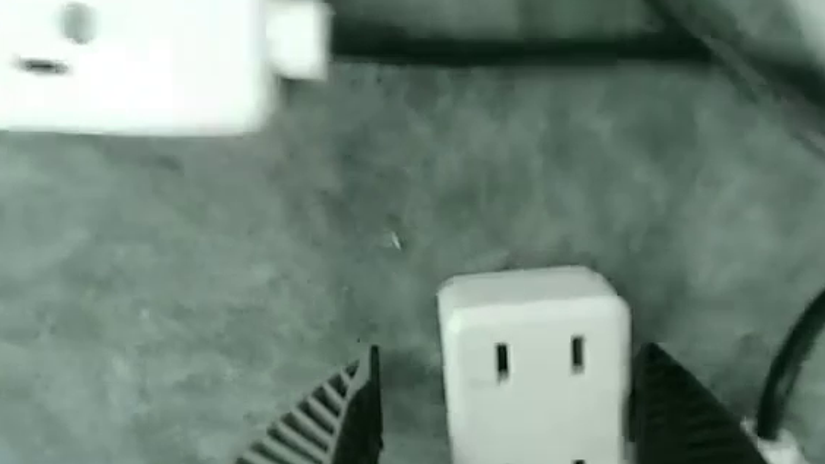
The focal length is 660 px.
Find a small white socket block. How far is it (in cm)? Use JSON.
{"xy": [536, 340], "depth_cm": 10.6}
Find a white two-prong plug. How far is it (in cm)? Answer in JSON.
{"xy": [139, 21], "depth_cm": 9.0}
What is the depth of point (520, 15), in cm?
11.3
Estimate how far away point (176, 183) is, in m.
0.114
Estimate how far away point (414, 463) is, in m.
0.131
